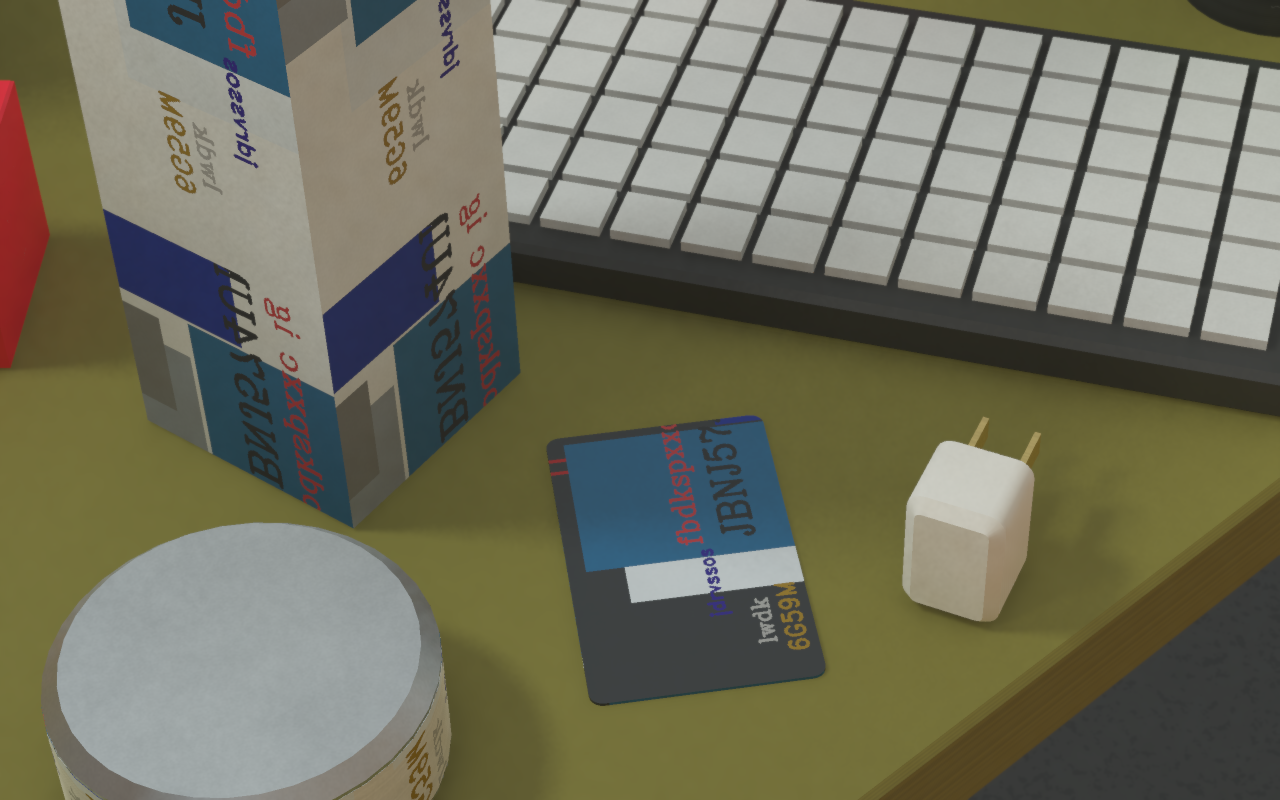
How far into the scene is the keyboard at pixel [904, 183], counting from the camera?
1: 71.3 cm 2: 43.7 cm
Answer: 1
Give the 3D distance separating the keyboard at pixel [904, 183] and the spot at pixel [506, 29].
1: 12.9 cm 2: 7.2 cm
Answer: 1
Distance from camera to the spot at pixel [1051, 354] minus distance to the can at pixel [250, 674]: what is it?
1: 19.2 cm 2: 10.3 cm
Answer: 2
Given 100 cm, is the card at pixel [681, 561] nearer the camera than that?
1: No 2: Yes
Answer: 2
